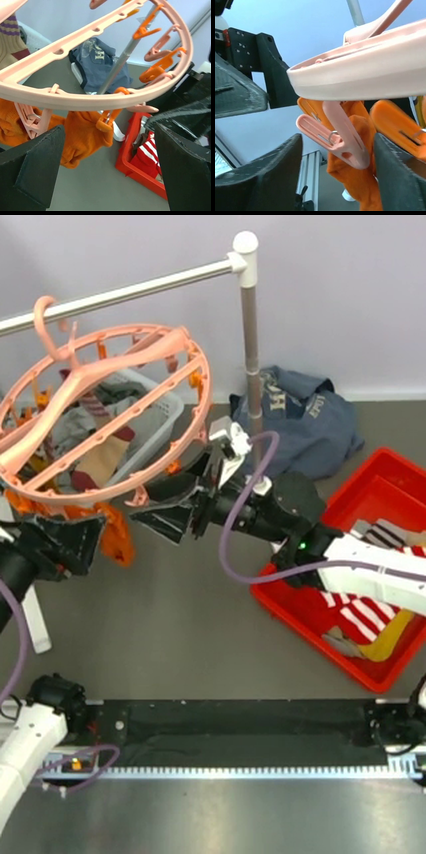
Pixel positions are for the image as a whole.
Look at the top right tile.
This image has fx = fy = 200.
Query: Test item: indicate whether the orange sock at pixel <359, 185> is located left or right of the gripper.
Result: right
